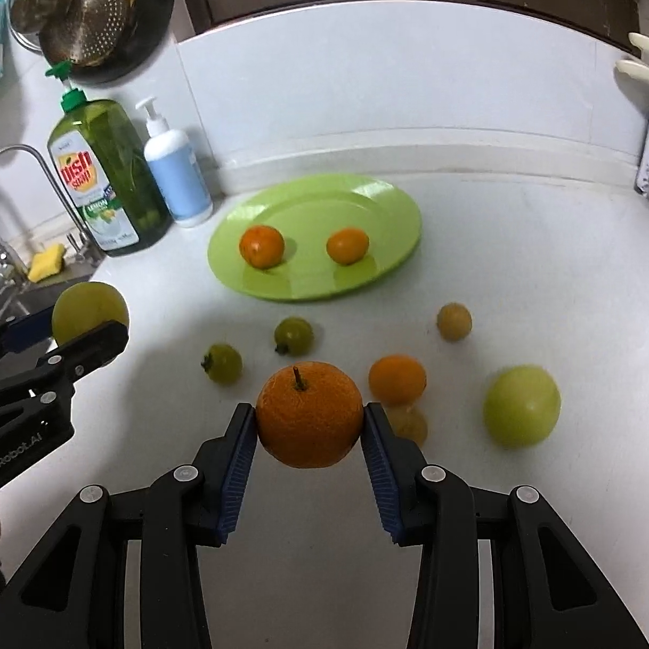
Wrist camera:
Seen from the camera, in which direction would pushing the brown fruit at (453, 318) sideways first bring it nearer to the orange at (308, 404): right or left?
left
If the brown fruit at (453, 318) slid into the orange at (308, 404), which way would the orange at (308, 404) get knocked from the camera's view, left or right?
left
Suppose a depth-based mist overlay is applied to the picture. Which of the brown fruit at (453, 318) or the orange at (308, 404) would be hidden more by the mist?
the brown fruit
